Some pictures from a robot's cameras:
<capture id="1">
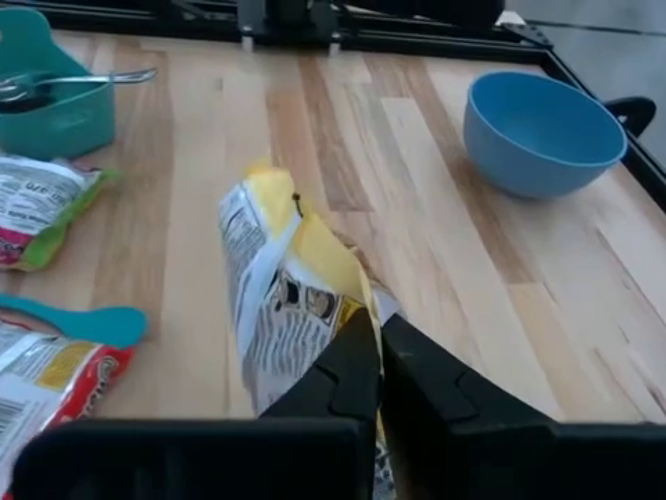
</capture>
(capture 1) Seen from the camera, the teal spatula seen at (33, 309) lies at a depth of 28.3 cm.
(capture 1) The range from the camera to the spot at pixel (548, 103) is 46.9 cm.
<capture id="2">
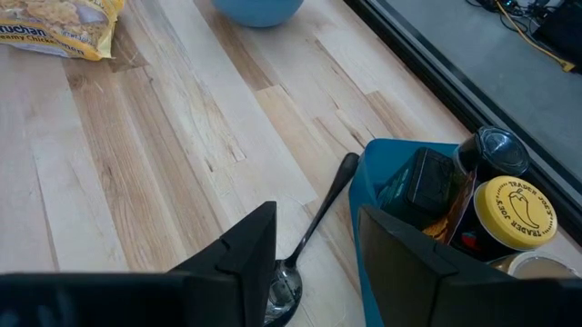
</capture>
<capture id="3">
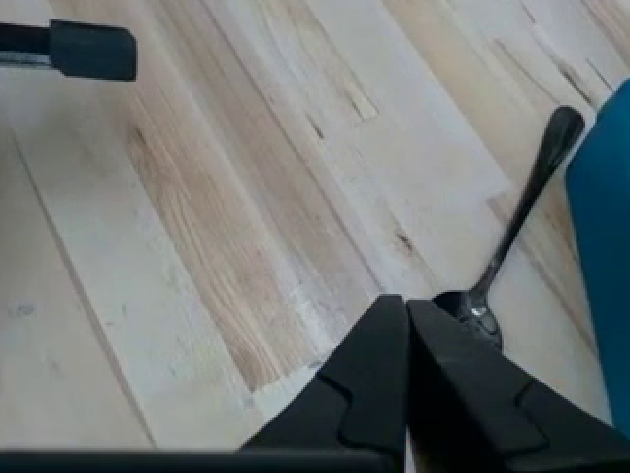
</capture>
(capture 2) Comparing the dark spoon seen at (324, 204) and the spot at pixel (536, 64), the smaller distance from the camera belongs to the dark spoon seen at (324, 204).
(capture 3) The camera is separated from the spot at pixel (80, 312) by 28.6 cm.
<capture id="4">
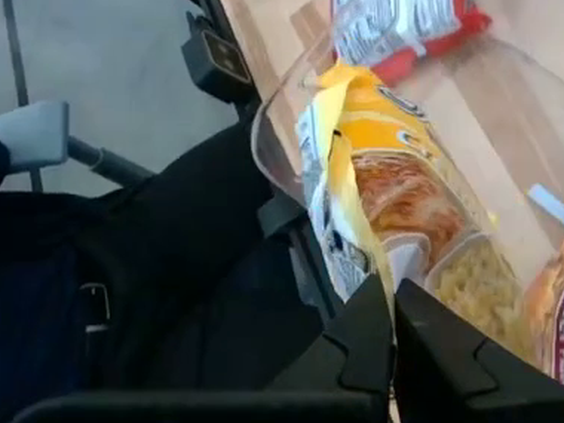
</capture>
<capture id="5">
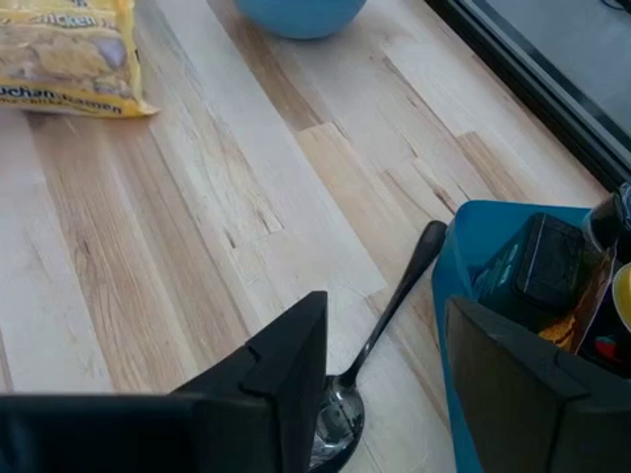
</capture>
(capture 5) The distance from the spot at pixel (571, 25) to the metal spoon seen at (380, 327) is 250.8 cm.
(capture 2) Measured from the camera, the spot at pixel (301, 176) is 30.5 cm away.
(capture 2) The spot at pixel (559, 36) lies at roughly 205.6 cm from the camera.
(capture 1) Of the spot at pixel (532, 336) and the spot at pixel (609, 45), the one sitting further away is the spot at pixel (609, 45).
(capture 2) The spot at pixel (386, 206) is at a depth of 24.9 cm.
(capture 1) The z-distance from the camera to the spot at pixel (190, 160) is 40.7 cm.
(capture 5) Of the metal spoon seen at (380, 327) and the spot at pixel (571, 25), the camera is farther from the spot at pixel (571, 25).
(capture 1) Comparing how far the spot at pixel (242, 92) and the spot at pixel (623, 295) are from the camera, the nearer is the spot at pixel (623, 295).
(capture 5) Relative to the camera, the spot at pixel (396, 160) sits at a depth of 34.9 cm.
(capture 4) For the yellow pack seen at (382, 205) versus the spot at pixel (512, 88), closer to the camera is the yellow pack seen at (382, 205).
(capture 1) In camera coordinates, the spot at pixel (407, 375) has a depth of 7.4 cm.
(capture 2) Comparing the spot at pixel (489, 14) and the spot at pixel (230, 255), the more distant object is the spot at pixel (489, 14).
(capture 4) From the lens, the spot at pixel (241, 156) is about 77.9 cm away.
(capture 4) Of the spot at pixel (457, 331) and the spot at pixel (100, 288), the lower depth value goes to the spot at pixel (457, 331).
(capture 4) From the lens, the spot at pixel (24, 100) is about 241.1 cm away.
